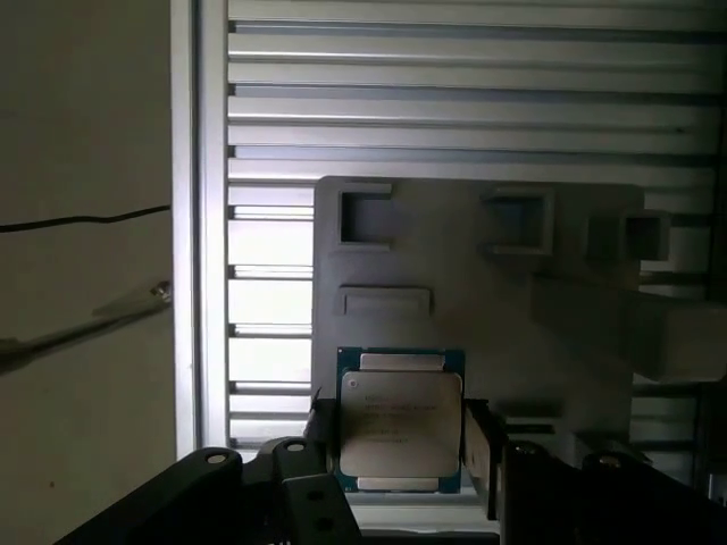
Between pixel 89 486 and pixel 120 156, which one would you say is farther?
pixel 89 486

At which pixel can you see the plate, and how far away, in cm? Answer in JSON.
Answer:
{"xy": [454, 262], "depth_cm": 29.4}

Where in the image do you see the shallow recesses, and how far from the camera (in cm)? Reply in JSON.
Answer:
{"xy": [384, 301], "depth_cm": 28.4}

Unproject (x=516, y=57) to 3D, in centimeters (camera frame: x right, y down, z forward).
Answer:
(9.9, -14.4, 29.1)

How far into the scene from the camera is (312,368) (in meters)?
0.299

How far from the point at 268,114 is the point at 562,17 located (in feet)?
0.662

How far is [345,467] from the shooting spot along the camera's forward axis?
15.7 cm

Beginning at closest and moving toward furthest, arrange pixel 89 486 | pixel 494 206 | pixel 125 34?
pixel 494 206, pixel 125 34, pixel 89 486

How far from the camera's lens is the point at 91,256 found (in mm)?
1106

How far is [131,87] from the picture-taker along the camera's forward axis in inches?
42.27

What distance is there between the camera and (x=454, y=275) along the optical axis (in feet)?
0.966

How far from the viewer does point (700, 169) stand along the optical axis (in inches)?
11.70

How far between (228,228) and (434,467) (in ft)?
0.679

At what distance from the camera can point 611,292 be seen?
19.8 cm

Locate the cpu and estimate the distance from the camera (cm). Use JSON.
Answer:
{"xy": [401, 418], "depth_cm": 15.6}

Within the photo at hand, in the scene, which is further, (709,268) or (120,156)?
(120,156)

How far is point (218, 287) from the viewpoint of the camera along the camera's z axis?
11.85 inches

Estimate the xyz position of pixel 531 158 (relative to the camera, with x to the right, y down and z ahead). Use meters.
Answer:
(0.110, -0.079, 0.296)

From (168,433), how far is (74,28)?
1.015m

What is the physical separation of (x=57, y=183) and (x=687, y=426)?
129.8 cm
